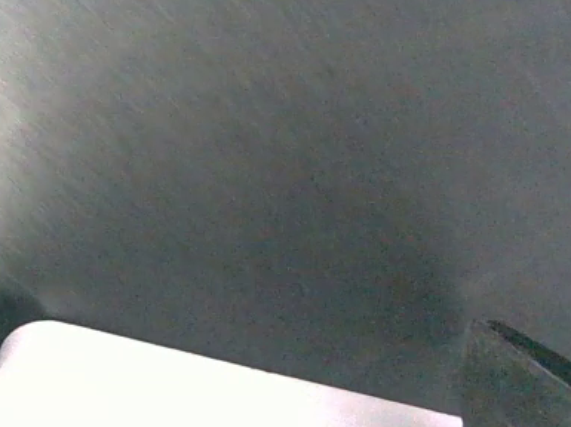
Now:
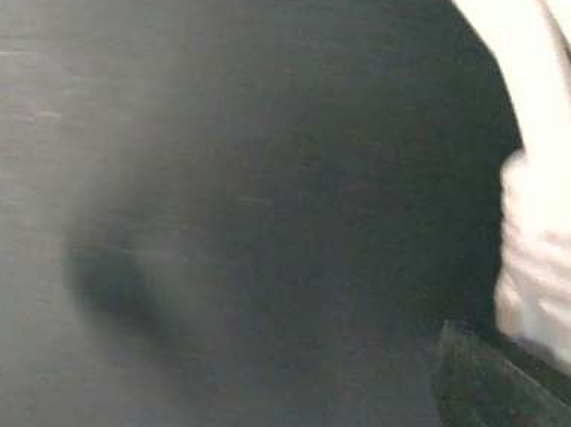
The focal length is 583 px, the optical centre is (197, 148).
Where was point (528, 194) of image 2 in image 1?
out of view
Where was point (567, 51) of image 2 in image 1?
out of view
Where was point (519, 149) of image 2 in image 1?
out of view
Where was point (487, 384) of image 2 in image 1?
on the gripper
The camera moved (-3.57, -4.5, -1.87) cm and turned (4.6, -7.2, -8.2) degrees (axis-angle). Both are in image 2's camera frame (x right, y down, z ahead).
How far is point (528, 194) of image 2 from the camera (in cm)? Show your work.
Same point in image 1: out of view, so can't triangulate
Depth ≈ 8.2 cm
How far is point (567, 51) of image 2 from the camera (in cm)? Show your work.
Same point in image 1: out of view, so can't triangulate
Depth ≈ 8.0 cm
